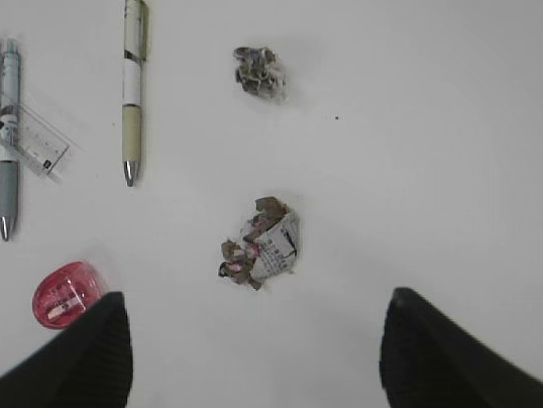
**Question:** How far away from the viewer does pixel (423, 153) sit, in m?
**Answer:** approximately 0.30 m

**Question:** Find out if the paper ball near (265, 243) is farther than 0.21 m from the camera
**Answer:** yes

**Question:** From the camera, how far is pixel (381, 281), in m?
**Answer:** approximately 0.29 m

**Question:** How far off is pixel (372, 142) from whoever took this picture, in m?
**Answer:** approximately 0.30 m

**Question:** how far away is pixel (329, 110) from the camera in this shot
Use m.
**Answer:** approximately 0.31 m

**Question:** Is pixel (529, 102) further away from the camera than pixel (51, 169)?
**Answer:** no

**Question:** Report the depth value at pixel (457, 20). Use m.
**Answer:** approximately 0.30 m

